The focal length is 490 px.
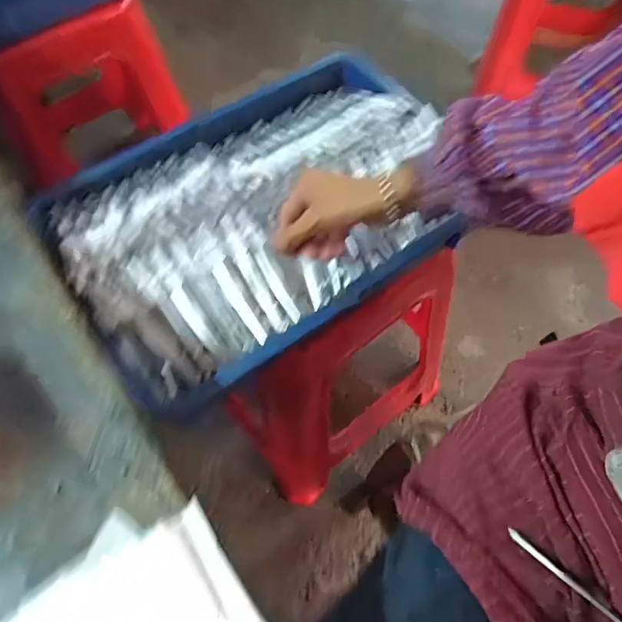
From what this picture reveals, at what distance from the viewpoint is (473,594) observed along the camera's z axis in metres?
0.309

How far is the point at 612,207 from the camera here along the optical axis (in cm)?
27.0

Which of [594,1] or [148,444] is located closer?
[148,444]

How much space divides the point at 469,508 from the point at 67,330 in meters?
0.299

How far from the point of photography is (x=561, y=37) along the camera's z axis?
43.10 inches

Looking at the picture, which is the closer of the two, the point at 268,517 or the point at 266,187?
the point at 266,187

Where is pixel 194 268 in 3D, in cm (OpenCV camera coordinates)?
(-10.7, -3.9, 45.7)

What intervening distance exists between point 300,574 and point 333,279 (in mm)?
563

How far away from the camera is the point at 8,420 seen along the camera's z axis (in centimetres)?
30.1

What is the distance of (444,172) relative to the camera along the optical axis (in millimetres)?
372

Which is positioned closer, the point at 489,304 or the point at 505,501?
the point at 505,501

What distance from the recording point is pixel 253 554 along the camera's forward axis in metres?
0.820

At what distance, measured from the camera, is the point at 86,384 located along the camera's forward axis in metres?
0.307

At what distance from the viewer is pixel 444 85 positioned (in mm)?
1377

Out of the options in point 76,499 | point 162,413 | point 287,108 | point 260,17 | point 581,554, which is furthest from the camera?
point 260,17

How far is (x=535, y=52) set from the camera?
1.101 metres

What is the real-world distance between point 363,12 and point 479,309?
3.606 feet

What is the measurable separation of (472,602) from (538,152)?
307 millimetres

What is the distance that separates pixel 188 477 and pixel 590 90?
2.579 feet

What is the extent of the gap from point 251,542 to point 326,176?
658 mm

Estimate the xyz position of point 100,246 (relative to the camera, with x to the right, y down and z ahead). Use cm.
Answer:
(-18.2, -5.6, 43.3)

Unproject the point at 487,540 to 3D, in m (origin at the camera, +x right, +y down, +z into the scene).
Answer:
(0.118, 0.153, 0.329)

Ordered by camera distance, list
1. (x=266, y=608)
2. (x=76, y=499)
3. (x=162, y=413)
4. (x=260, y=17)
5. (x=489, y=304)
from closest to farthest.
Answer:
(x=76, y=499) → (x=162, y=413) → (x=266, y=608) → (x=489, y=304) → (x=260, y=17)
